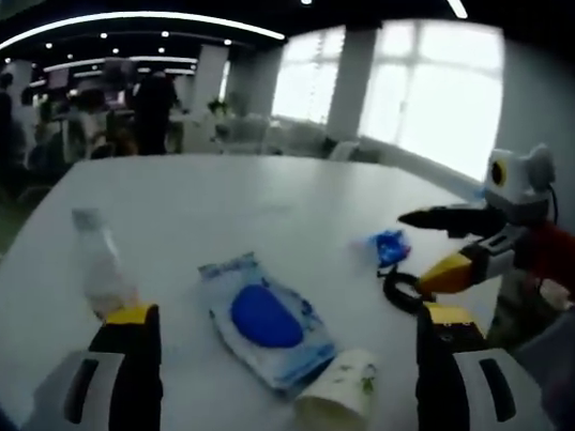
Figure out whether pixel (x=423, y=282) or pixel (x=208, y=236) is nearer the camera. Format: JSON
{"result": "pixel (x=423, y=282)"}
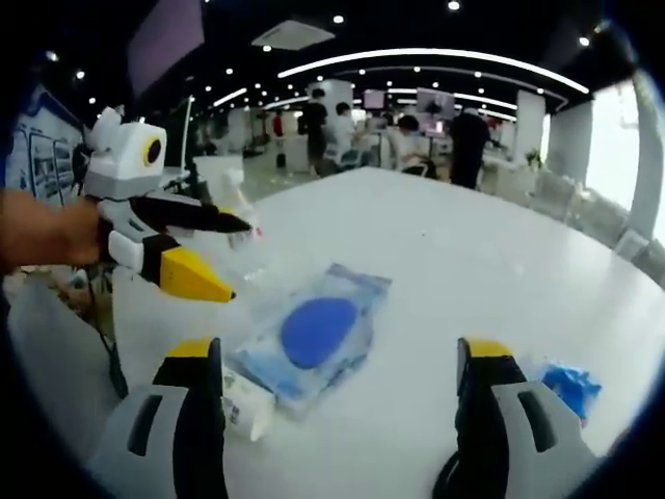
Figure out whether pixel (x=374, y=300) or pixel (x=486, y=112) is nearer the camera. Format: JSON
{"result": "pixel (x=374, y=300)"}
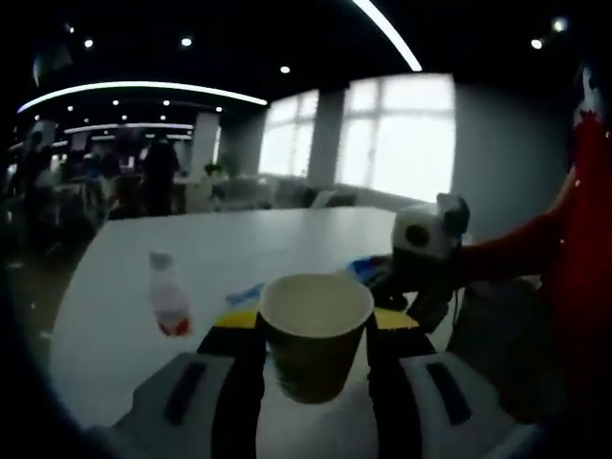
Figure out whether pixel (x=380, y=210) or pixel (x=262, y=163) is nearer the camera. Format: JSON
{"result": "pixel (x=380, y=210)"}
